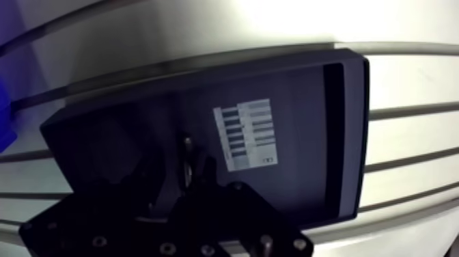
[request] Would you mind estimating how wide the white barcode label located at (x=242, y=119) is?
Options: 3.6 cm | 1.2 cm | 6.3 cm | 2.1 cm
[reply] 3.6 cm
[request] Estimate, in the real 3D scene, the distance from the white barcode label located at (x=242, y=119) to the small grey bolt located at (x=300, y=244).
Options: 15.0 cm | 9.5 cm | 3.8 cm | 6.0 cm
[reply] 9.5 cm
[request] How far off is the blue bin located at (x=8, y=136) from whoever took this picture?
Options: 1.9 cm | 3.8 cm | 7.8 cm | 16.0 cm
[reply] 16.0 cm
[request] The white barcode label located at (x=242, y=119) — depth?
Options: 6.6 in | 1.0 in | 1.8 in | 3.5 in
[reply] 6.6 in
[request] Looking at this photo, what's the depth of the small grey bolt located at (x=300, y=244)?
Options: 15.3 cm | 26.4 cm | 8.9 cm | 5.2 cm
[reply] 8.9 cm
